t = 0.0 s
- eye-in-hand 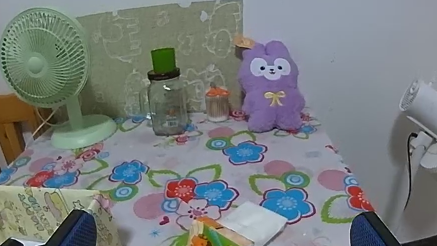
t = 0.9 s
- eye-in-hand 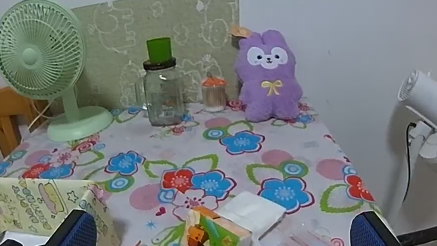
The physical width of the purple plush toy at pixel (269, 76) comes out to 12.7 cm.
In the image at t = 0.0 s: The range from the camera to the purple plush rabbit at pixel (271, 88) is 65.9 cm.
